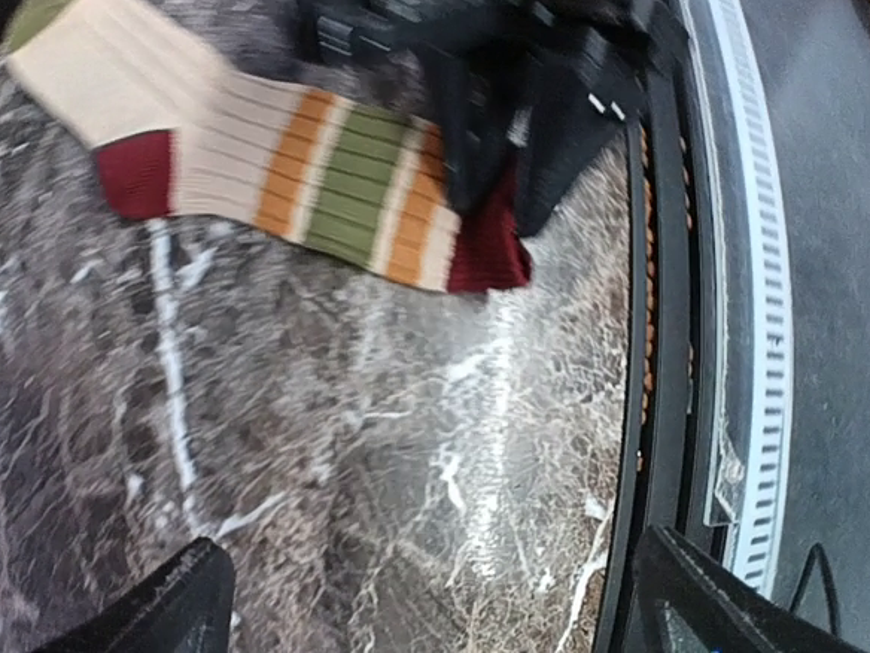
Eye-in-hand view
To line the gripper up with the sock @ (189, 137), it needs to move 111mm left.
Along the tool axis, the sock @ (189, 137) sits beyond the tool tip by 160mm.
